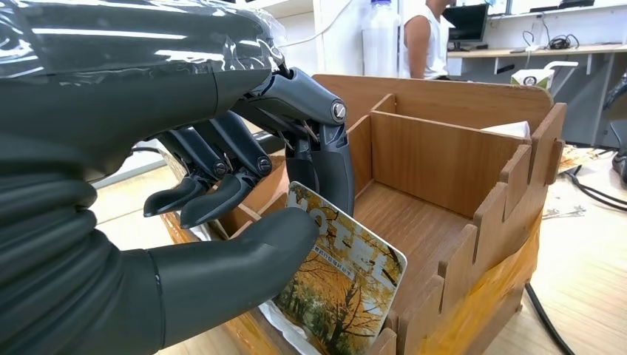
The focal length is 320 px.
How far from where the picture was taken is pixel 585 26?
163.5 centimetres

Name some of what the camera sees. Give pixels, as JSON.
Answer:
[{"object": "glossy autumn-tree room key card", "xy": [344, 285]}]
